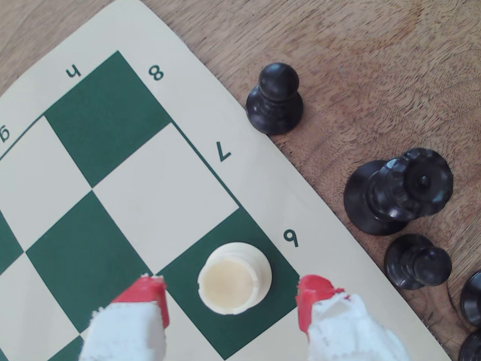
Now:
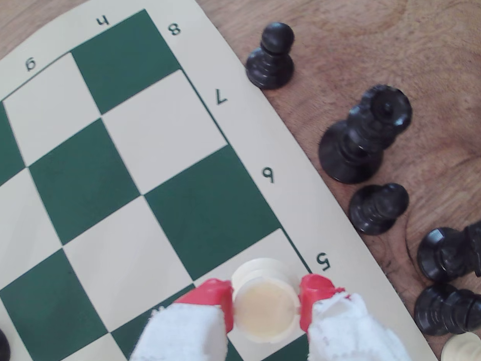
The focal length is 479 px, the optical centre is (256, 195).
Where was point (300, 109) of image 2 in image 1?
[316, 154]
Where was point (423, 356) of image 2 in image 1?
out of view
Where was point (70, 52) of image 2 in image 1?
[44, 115]
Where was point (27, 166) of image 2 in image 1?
[24, 251]
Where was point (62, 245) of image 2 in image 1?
[79, 332]
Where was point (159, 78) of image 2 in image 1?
[149, 136]
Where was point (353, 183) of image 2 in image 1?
[386, 234]
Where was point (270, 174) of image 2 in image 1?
[293, 237]
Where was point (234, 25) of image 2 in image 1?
[225, 57]
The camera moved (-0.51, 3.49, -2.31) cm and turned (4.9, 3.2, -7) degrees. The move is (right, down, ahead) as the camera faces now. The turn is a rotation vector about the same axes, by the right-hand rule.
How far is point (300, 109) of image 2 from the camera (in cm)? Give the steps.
Match in image 1: (316, 154)
Lens distortion: small
Corrected for the turn = (316, 154) rotated by (-4.9, -3.2, 7) degrees = (291, 201)
Parallax in y = 201 - 109 = 92 px
Pixels from centre = 201 - 195 = 6 px
Depth = (focal length × move down - pixels from centre × move ahead) / parallax = (479 × 3.49 - 6 × (-2.31)) / 92 = (1671.71 - (-13.86)) / 92 = 1685.57 / 92 = 18.3 cm
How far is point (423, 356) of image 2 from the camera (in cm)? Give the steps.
Match in image 1: out of view, so can't triangulate
Estimated depth ≈ 16.3 cm
